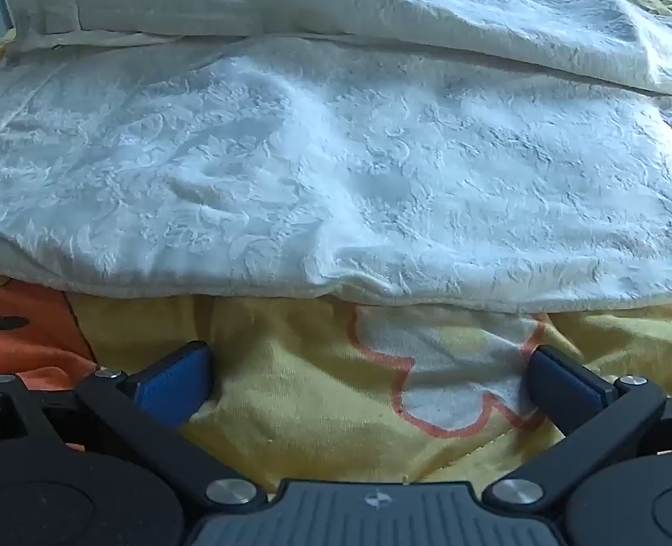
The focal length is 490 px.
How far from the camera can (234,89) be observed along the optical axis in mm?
220

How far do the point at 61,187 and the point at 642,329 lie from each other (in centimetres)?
22.5

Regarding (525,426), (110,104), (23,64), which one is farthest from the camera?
(23,64)

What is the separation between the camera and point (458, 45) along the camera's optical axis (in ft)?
0.806

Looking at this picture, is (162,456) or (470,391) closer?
(162,456)

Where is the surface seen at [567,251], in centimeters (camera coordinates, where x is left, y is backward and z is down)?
(-8.4, -16.3, -0.7)

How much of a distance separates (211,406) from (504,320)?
93 millimetres

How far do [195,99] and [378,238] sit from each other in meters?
0.120

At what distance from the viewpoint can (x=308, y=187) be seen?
18.1 cm

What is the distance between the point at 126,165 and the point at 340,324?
109 mm

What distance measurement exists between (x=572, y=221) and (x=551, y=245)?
18 millimetres

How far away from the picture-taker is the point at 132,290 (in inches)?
5.93

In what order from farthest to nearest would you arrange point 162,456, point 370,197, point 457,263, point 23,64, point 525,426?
1. point 23,64
2. point 370,197
3. point 457,263
4. point 525,426
5. point 162,456

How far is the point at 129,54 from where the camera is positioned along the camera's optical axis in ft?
0.894

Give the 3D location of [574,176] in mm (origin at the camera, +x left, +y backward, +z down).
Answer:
(-104, -191, -41)

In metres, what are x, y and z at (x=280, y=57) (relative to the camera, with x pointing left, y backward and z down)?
(0.032, -0.250, -0.118)

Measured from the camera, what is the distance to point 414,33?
0.248 metres

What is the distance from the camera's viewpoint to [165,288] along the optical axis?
0.491ft

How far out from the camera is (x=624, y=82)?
23.5 centimetres

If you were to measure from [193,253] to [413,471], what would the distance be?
94 millimetres

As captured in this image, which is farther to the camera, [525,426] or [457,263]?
[457,263]

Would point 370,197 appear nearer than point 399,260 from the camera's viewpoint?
No

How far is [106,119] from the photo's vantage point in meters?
0.227
